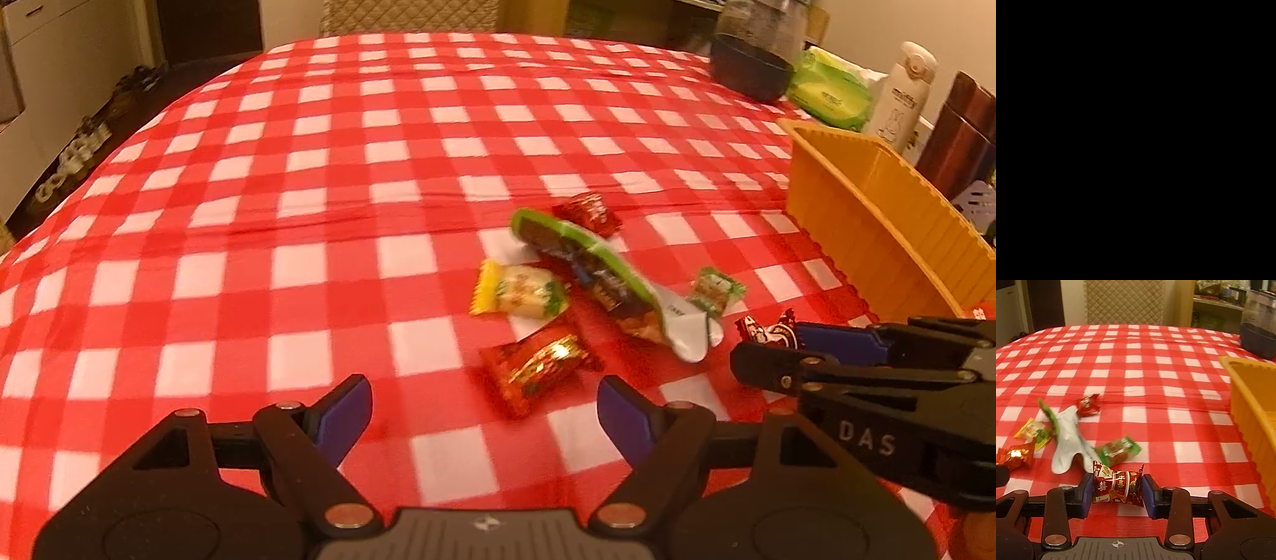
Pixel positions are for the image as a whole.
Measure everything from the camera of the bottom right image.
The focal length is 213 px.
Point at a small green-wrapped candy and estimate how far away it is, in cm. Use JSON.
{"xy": [1118, 451], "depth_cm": 19.6}
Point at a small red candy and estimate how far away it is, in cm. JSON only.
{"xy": [1088, 405], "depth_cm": 24.8}
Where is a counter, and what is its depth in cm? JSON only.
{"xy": [1146, 368], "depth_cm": 34.2}
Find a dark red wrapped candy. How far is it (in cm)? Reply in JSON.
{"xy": [1118, 487], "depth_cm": 13.6}
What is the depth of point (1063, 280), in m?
1.088
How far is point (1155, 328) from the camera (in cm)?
52.4
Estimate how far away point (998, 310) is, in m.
2.024
